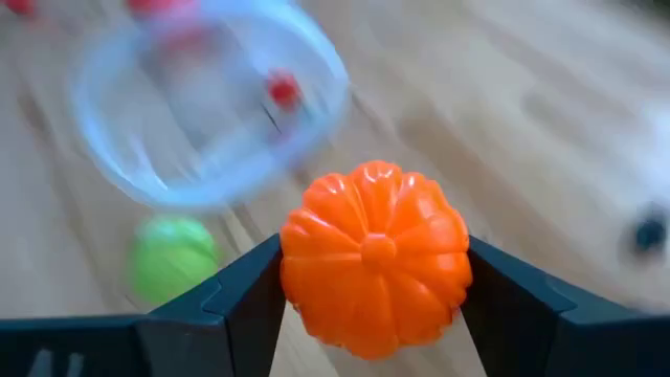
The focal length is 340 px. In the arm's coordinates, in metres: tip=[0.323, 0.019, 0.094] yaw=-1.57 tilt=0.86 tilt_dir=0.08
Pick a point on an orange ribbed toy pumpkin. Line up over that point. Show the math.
Orange ribbed toy pumpkin: at (374, 260)
Spot straight below the gripper: (374, 248)
Offset right in the image ~ 0.000 m
Offset up in the image ~ -0.011 m
Image right, in the arm's axes = (cos(yaw), sin(yaw)) = (cos(-1.57), sin(-1.57)) = (0.001, -1.000)
Image up, in the arm's axes = (-sin(yaw), cos(yaw)) = (1.000, 0.001)
Move = offset right * image right + offset up * image up = 0.000 * (0.001, -1.000) + (-0.011) * (1.000, 0.001) = (-0.011, 0.000) m
Target = tip + move = (0.323, 0.019) + (-0.011, 0.000) = (0.312, 0.019) m
Length of the move = sqrt((-0.011)**2 + 0.000**2) = 0.011 m
Lined up before moving (within 0.02 m)? 0.011 < 0.02, so yes
